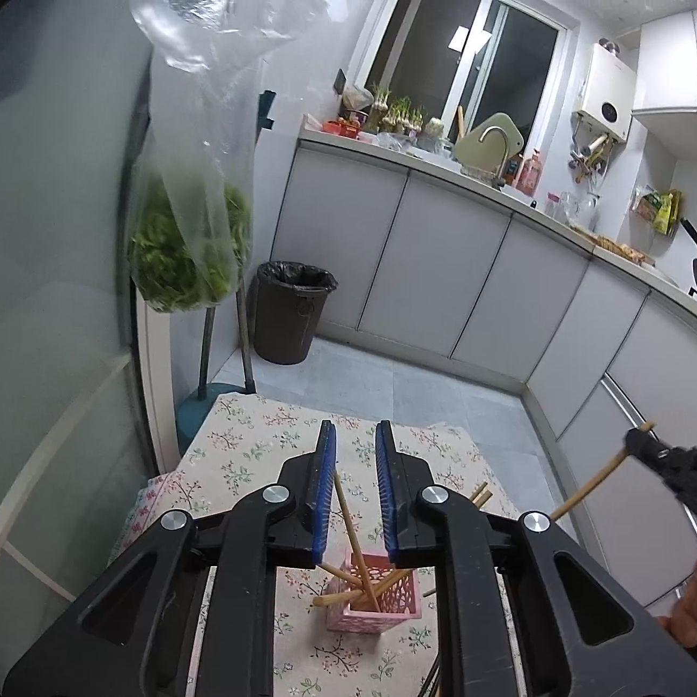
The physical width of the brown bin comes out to 220 millimeters.
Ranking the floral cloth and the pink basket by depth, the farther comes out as the floral cloth.
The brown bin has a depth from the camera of 993 millimeters.
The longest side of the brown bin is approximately 367 millimeters.
